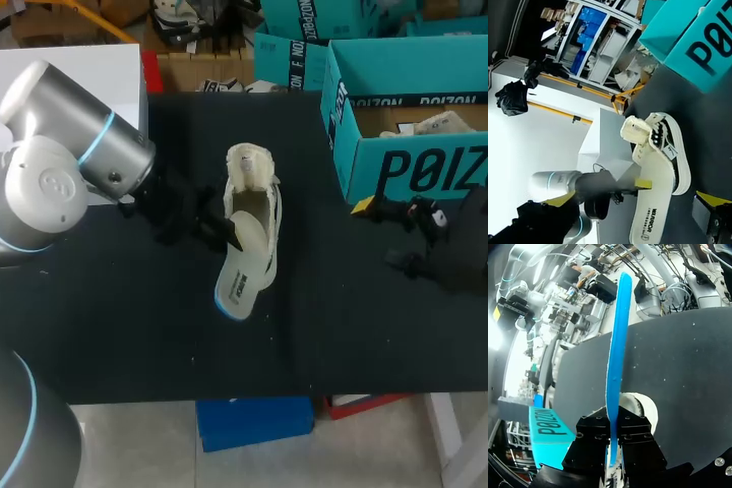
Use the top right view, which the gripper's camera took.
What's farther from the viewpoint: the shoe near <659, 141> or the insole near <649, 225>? the shoe
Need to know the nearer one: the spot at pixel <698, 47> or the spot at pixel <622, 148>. the spot at pixel <698, 47>
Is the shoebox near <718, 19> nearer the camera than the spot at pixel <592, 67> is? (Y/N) Y
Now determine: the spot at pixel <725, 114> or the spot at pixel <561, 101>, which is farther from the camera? the spot at pixel <561, 101>
